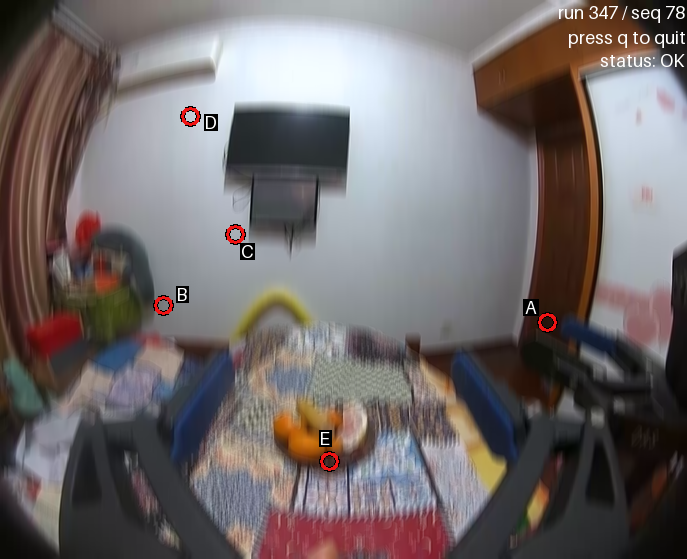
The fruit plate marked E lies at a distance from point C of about 1.43 m.
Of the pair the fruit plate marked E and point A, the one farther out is point A.
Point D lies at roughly 1.29 m from the camera.
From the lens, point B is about 1.49 m away.
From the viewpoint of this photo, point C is 1.51 m away.
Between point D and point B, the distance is 1.29 m.
